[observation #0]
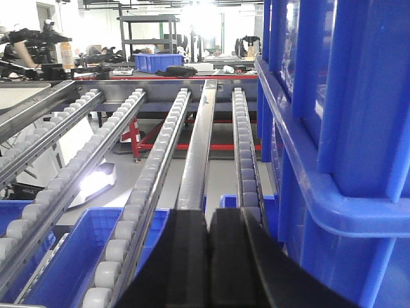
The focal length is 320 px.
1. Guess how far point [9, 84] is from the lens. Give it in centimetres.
111.2 centimeters.
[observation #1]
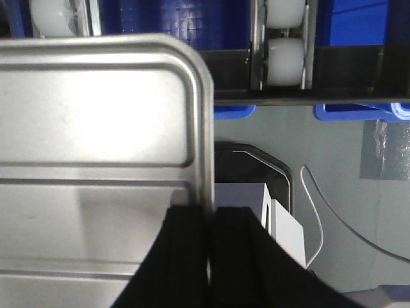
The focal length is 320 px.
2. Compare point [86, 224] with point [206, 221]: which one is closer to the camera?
Point [206, 221].
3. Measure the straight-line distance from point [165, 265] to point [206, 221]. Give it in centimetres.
2.6 centimeters.
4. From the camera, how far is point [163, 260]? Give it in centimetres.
8.4 centimeters.
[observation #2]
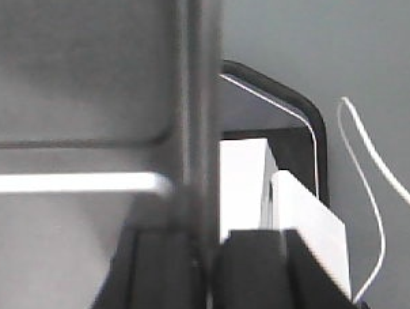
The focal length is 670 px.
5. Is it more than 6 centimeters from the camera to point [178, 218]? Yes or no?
Yes.
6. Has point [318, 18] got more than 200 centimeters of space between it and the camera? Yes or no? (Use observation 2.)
No.
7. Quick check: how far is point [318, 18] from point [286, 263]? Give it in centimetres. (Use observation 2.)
91.6 centimeters.
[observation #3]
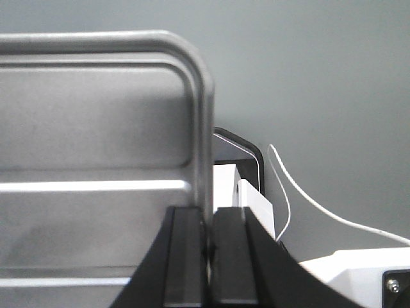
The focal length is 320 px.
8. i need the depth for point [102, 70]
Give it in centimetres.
12.0 centimeters.
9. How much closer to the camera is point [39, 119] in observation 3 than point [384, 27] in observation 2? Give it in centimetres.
86.3 centimeters.
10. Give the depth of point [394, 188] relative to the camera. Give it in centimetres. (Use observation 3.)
102.9 centimeters.
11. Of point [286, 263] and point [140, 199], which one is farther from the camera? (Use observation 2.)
Point [140, 199].
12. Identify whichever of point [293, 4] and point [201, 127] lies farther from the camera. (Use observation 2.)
Point [293, 4].
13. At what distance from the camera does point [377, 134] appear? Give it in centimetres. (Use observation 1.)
94.7 centimeters.
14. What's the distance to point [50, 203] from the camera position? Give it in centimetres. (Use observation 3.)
13.7 centimeters.
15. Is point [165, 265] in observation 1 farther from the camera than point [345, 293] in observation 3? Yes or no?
No.
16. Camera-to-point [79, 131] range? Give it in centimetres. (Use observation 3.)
12.6 centimeters.
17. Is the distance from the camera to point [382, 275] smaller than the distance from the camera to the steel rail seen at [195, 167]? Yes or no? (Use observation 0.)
Yes.
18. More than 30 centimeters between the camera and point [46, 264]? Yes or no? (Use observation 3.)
No.
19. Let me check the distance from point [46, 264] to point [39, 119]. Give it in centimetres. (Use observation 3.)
6.7 centimeters.
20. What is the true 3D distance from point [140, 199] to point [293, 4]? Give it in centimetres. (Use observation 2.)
89.5 centimeters.
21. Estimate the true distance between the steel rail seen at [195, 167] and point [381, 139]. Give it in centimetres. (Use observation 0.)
37.8 centimeters.
